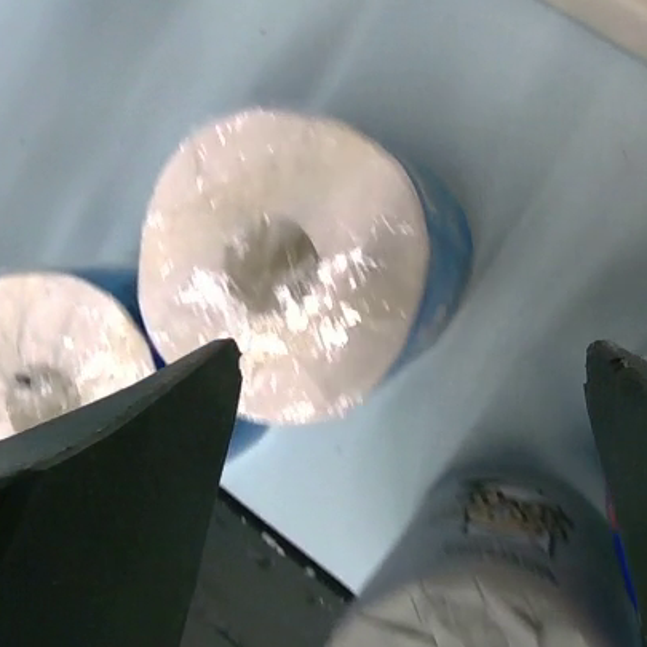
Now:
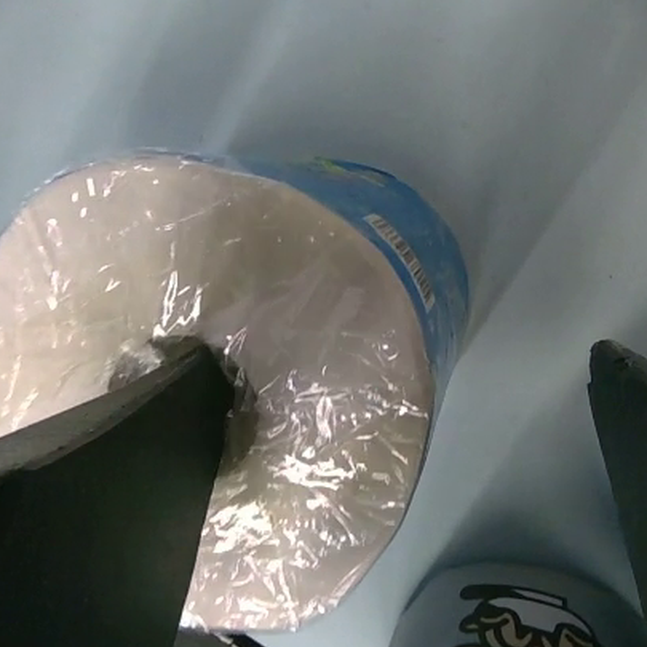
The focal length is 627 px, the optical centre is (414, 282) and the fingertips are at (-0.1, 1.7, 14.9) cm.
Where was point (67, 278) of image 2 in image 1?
[209, 183]
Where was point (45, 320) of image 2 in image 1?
[192, 210]
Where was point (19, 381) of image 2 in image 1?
[171, 249]
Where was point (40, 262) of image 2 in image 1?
[193, 173]
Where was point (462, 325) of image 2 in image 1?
[465, 273]
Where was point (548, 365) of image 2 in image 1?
[533, 308]
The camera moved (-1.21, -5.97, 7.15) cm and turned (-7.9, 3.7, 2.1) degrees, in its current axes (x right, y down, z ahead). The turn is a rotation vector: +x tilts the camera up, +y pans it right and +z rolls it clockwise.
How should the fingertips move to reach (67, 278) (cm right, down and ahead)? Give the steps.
Same point in image 1: (209, 183)
Lens distortion: small
Without the rotation = (209, 183) rotated by (7.9, -3.7, -2.1) degrees = (150, 97)
Shift in y = 97 - 278 = -181 px
Pixels from centre = 97 - 282 = -185 px
Depth = (focal length · move down - pixels from centre · move ahead) / shift = (627 · (-5.97) - (-185) · 7.15) / (-181) = (-3743.19 - (-1322.75)) / (-181) = -2420.44 / (-181) = 13.4 cm
Right of the camera = (x - centre x) · depth / focal length = (67 - 414) · 13.4 / 627 = -7.4 cm
Down from the camera = (y - centre y) · depth / focal length = (278 - 282) · 13.4 / 627 = -0.1 cm
From the fingertips = (right, down, depth) - fingertips = (-7.4, -0.1, 13.4) - (-0.1, 1.7, 14.9) = (-7.3, -1.8, -1.5) cm
Would the fingertips close on that exact spot? no
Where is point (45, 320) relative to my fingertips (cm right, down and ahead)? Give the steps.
Same point in image 1: (192, 210)
Lens distortion: small
Without the rotation = (192, 210) rotated by (7.9, -3.7, -2.1) degrees = (135, 127)
Shift in y = 127 - 320 = -193 px
Pixels from centre = 127 - 282 = -155 px
Depth = (focal length · move down - pixels from centre · move ahead) / shift = (627 · (-5.97) - (-155) · 7.15) / (-193) = (-3743.19 - (-1108.25)) / (-193) = -2634.94 / (-193) = 13.7 cm
Right of the camera = (x - centre x) · depth / focal length = (45 - 414) · 13.7 / 627 = -8.1 cm
Down from the camera = (y - centre y) · depth / focal length = (320 - 282) · 13.7 / 627 = 0.8 cm
From the fingertips = (right, down, depth) - fingertips = (-8.1, 0.8, 13.7) - (-0.1, 1.7, 14.9) = (-8.0, -0.9, -1.2) cm
Would the fingertips close on that exact spot? no
